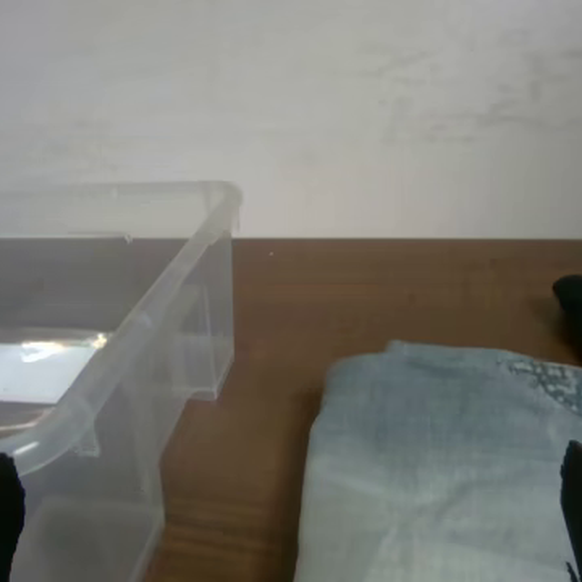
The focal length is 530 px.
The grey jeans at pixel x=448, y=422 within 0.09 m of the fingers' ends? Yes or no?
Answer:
No
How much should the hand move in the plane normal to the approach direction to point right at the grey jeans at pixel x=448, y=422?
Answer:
Right: 0.092 m and down: 0.106 m
